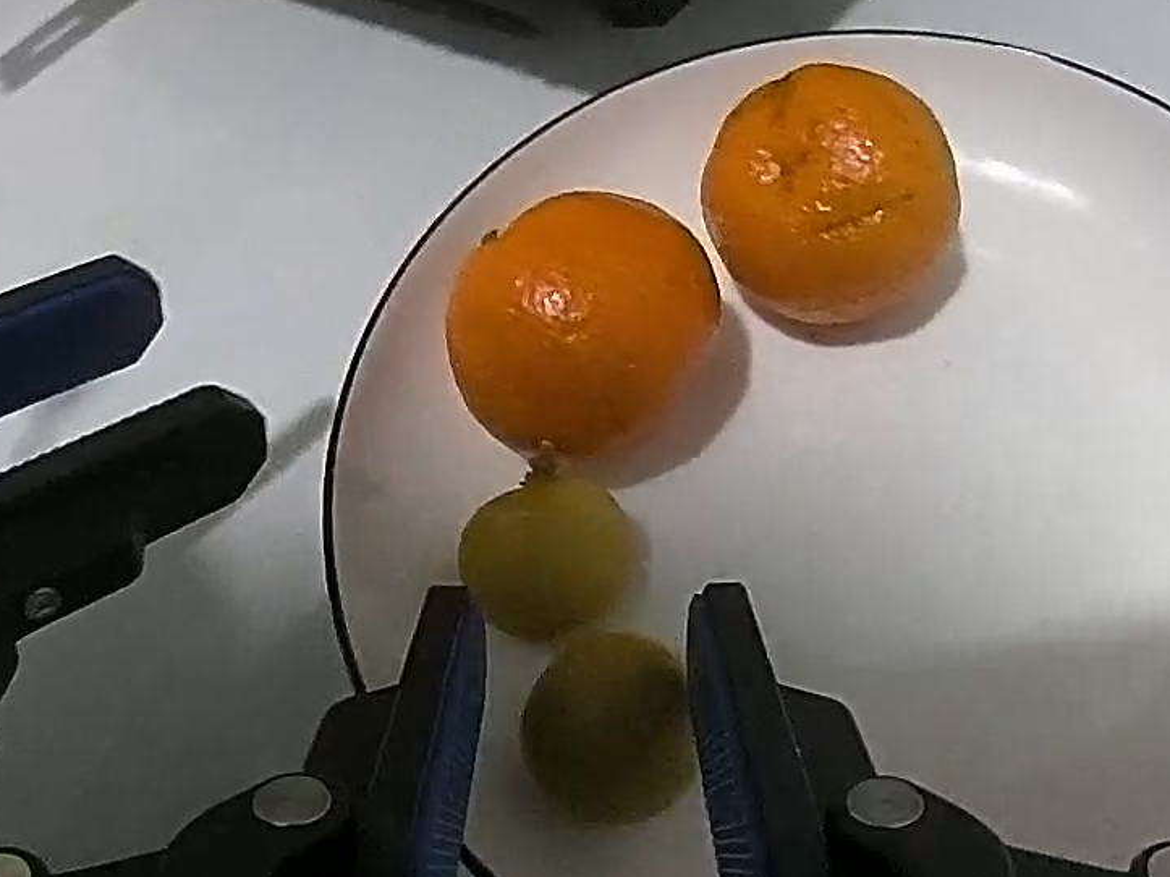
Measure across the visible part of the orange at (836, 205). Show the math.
Real span ≈ 4.2 cm
Edge pixels: (776, 78), (886, 309)
Apparent span = √((886 − 776)² + (309 − 78)²) = 256 px
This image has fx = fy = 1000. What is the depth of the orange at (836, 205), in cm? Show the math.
Depth = focal length × real span / apparent span = 1000 × 4.2 / 256 = 16.4 cm
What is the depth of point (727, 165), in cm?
16.3
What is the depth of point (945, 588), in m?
0.148
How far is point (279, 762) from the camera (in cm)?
15.4
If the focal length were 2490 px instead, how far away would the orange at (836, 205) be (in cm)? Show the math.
Depth = focal length × real span / apparent span = 2490 × 4.2 / 256 = 40.9 cm
